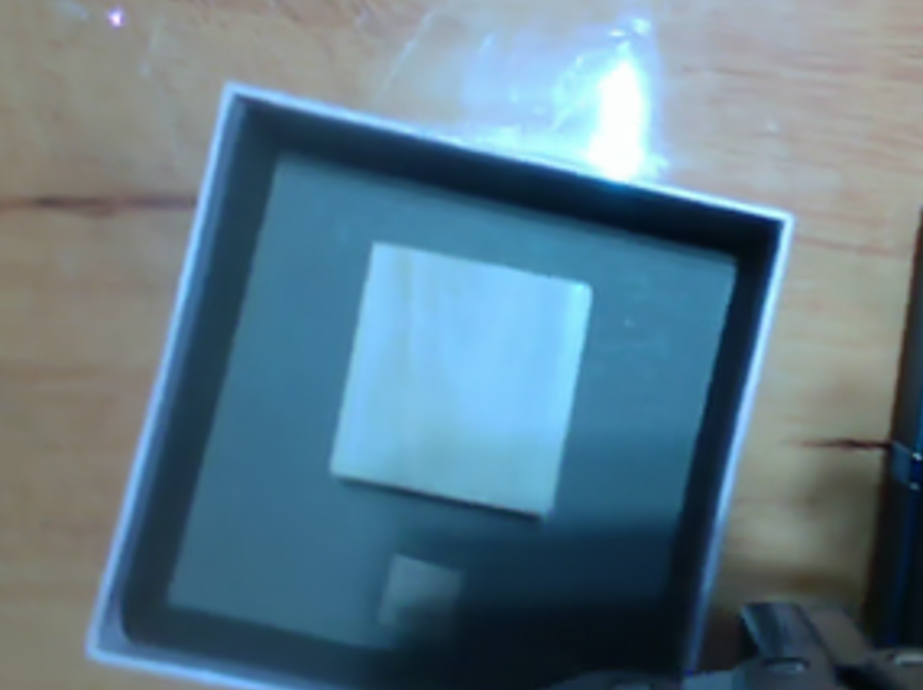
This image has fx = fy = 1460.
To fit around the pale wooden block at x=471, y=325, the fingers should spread 5.6 cm.
